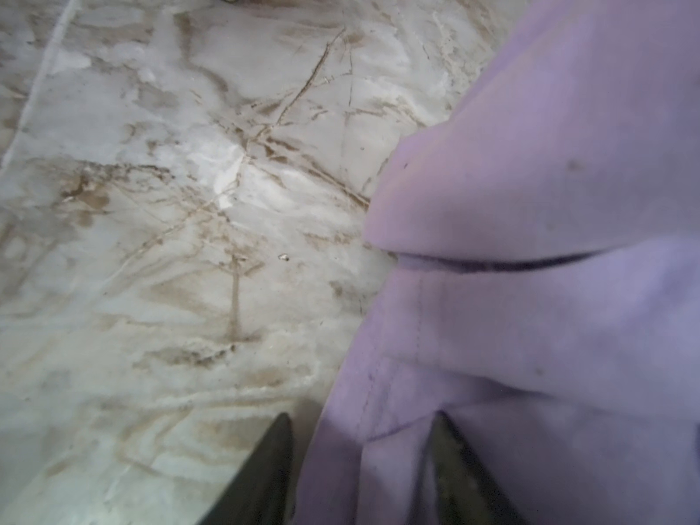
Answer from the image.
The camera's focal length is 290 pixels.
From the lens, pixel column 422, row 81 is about eighteen centimetres away.
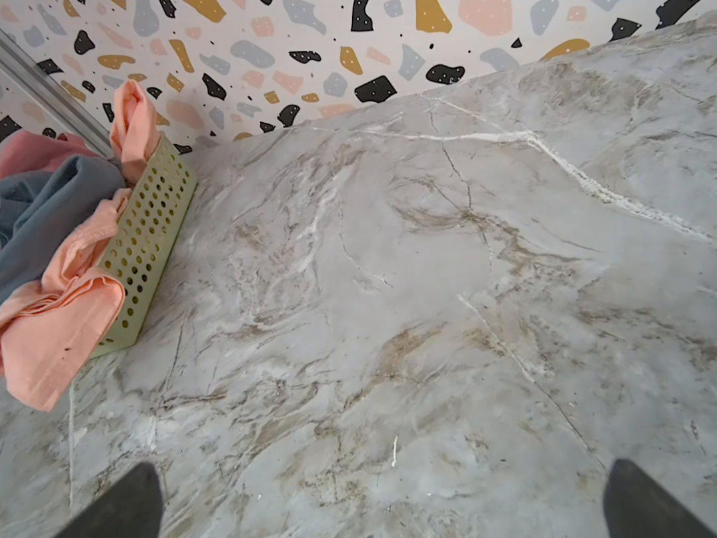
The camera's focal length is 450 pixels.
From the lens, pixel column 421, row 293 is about thirty-seven centimetres away.
